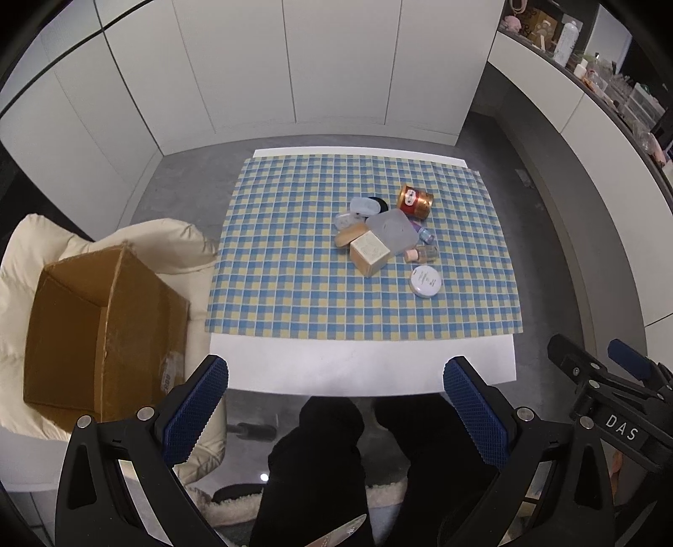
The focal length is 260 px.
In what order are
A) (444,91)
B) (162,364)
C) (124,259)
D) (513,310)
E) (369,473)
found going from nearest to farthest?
(124,259) < (162,364) < (513,310) < (369,473) < (444,91)

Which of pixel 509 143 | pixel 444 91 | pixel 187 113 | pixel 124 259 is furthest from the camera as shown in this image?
pixel 509 143

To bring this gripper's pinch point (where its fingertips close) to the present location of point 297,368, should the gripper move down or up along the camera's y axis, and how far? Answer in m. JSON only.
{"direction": "down", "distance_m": 0.095}

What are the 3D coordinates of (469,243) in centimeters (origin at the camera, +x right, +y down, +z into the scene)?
(27.4, -8.6, 47.2)

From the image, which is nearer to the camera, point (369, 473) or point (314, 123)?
point (369, 473)

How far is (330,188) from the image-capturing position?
0.518 m

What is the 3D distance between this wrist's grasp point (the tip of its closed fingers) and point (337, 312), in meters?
0.290

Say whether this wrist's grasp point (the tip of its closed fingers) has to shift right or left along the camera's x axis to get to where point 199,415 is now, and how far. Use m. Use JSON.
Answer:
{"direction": "left", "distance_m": 0.053}

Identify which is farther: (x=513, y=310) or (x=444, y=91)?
(x=444, y=91)

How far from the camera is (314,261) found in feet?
1.489

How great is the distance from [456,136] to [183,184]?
153.7cm

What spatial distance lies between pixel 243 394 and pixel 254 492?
521 millimetres

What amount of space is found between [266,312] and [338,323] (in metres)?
0.122

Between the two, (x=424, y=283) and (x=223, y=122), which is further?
(x=223, y=122)

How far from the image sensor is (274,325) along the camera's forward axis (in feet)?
1.350

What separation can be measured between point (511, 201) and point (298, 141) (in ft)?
3.915

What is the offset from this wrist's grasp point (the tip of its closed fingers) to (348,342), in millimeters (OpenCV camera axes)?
(22, 56, 272)

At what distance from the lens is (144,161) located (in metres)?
1.080

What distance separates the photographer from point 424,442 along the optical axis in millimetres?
419

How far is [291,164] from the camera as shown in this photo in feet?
1.792

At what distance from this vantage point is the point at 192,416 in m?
0.077

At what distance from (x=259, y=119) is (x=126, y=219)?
899 mm

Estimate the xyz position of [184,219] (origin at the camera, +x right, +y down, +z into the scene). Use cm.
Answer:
(-71.2, -31.2, 104.7)

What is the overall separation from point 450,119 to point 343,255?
3.955ft

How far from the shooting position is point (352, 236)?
423 mm

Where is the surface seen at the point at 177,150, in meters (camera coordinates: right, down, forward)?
(-0.982, -0.845, 1.233)

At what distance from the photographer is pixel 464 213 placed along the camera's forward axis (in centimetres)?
50.1
